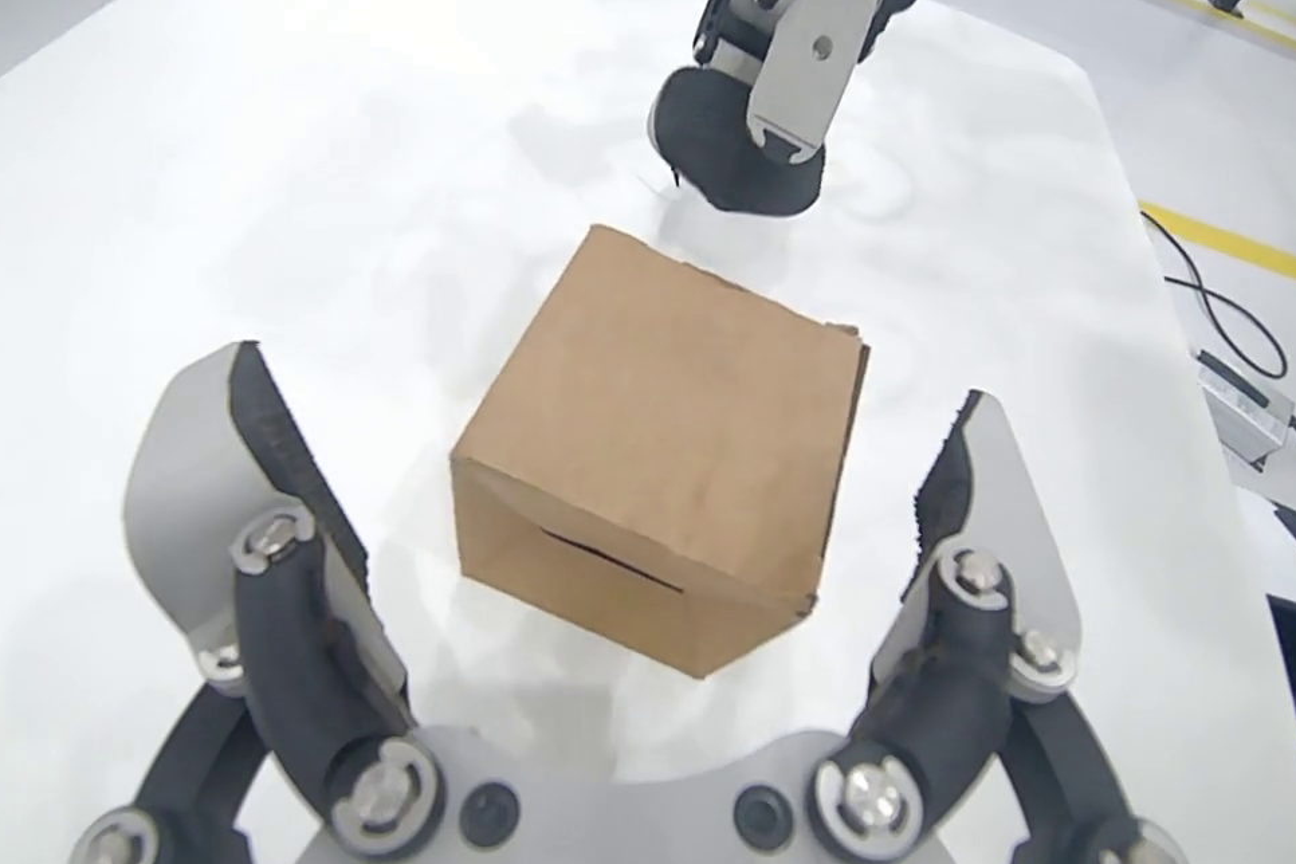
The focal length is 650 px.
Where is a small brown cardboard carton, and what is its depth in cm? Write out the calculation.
Pixel: (644, 478)
Opposite edges: (492, 386), (829, 526)
Apparent size = sqrt((829 - 492)**2 + (526 - 386)**2) = 365 px
Actual size ~ 8.0 cm
Distance from the camera = focal length * actual size / apparent size = 650 * 8.0 / 365 = 14.2 cm
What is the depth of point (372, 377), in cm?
22.5
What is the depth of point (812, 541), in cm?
13.6
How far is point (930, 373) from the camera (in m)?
0.28
